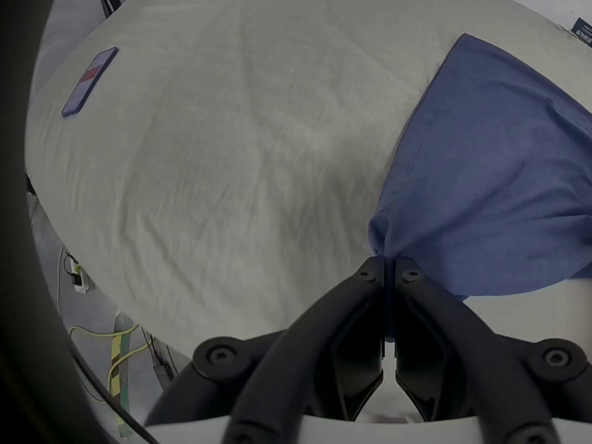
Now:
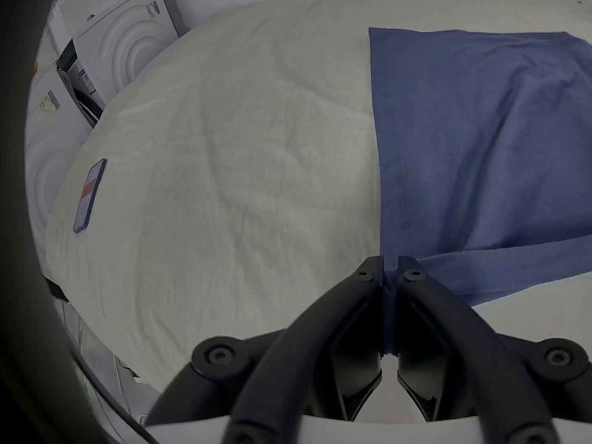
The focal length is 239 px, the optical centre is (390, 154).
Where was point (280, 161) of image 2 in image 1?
[322, 98]
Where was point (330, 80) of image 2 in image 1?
[377, 43]
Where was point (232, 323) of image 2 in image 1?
[242, 236]
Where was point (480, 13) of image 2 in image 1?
[516, 33]
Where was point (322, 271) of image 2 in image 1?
[348, 203]
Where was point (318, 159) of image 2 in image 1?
[359, 107]
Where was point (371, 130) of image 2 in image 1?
[409, 98]
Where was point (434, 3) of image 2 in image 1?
[478, 8]
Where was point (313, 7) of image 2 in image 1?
out of view
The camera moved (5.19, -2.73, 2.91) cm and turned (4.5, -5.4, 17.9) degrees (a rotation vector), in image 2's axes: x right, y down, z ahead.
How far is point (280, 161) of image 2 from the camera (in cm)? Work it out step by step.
Same point in image 1: (322, 98)
Lens distortion: too large to triangulate
Depth by eye ≈ 23.7 cm
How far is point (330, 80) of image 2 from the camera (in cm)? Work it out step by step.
Same point in image 1: (377, 43)
Lens distortion: too large to triangulate
Depth by eye ≈ 32.4 cm
